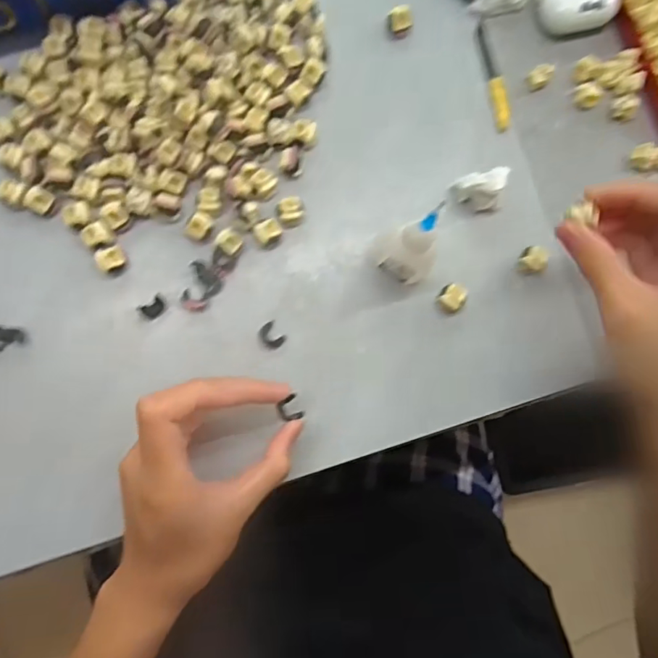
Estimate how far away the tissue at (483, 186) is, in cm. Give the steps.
Edges: (448, 192), (509, 177)
True span ≈ 4.0 cm
Span in pixels = sqrt((509 - 448)^2 + (192 - 177)^2) = 63 px
Focal length ≈ 520 px
Depth = focal length * true span / span in pixels = 520 * 4.0 / 63 = 33.0 cm
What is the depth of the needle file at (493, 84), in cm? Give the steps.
Edges: (480, 22), (506, 130)
True span ≈ 7.6 cm
Span in pixels = sqrt((506 - 480)^2 + (130 - 22)^2) = 111 px
Depth = focal length * true span / span in pixels = 520 * 7.6 / 111 = 35.6 cm
